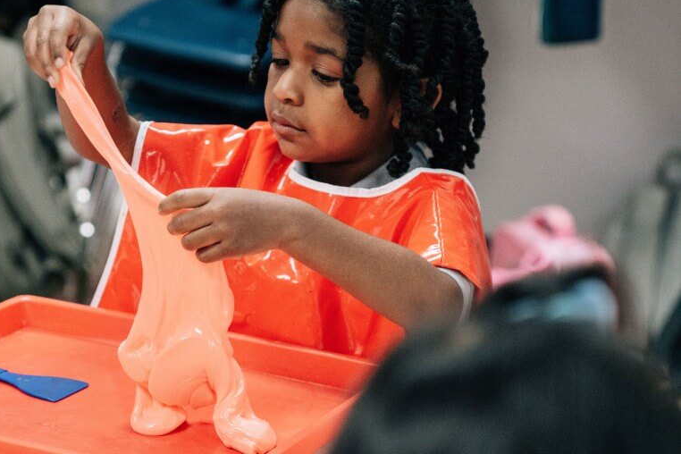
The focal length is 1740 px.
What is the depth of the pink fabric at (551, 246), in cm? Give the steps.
Edges: (491, 276), (612, 259)
Real span ≈ 16.9 cm
Apparent span = √((612 − 491)² + (276 − 259)²) = 122 px
Depth = focal length × real span / apparent span = 1740 × 16.9 / 122 = 241.0 cm
